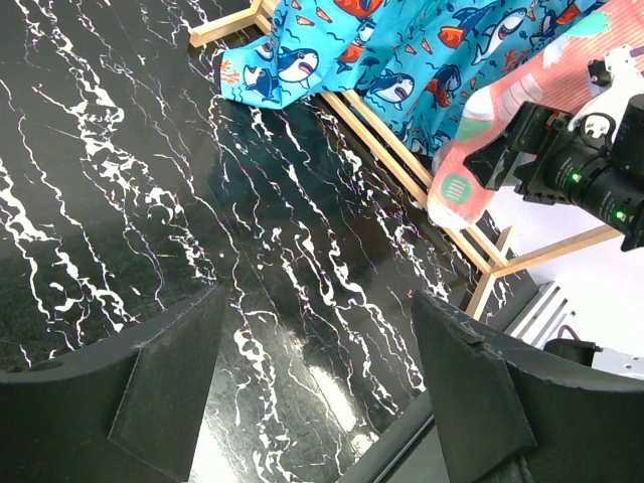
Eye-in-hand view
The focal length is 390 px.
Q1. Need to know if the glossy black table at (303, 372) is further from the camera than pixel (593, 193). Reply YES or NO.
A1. YES

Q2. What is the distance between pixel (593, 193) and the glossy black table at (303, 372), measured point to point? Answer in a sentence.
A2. The Euclidean distance from pixel (593, 193) to the glossy black table at (303, 372) measures 358mm.

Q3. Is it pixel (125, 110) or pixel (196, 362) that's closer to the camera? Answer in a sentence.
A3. Comparing how far pixel (125, 110) and pixel (196, 362) are from the camera, the nearer is pixel (196, 362).

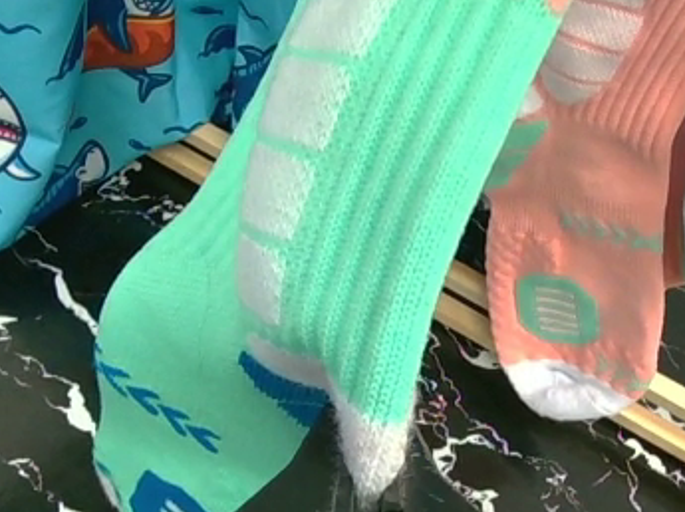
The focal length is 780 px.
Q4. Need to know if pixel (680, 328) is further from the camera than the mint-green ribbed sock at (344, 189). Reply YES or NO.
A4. YES

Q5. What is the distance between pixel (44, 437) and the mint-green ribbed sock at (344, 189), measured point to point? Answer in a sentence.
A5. The Euclidean distance from pixel (44, 437) to the mint-green ribbed sock at (344, 189) measures 346mm.

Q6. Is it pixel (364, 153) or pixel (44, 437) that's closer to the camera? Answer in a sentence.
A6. Comparing how far pixel (364, 153) and pixel (44, 437) are from the camera, the nearer is pixel (364, 153).

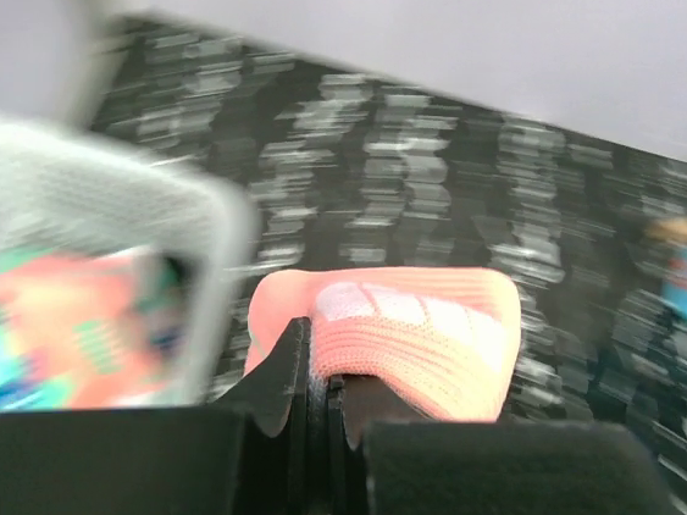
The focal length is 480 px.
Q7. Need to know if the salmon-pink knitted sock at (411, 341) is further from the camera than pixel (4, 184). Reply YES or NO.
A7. NO

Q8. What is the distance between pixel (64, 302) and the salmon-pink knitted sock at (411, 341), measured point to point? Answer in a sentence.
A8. The Euclidean distance from pixel (64, 302) to the salmon-pink knitted sock at (411, 341) measures 305mm.

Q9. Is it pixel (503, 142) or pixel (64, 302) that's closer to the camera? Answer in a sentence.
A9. Comparing how far pixel (503, 142) and pixel (64, 302) are from the camera, the nearer is pixel (64, 302).

